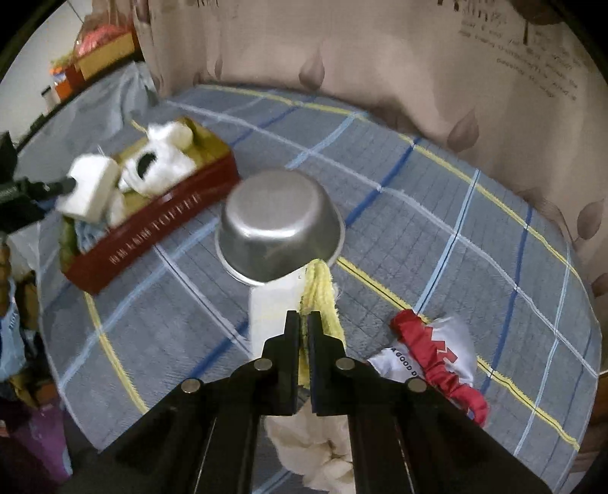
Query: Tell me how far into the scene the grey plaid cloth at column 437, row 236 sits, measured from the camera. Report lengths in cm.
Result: about 20.5 cm
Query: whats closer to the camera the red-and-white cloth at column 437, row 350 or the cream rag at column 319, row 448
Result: the cream rag
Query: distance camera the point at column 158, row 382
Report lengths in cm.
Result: about 13.8 cm
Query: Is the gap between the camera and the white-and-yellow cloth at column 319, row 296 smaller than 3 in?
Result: no
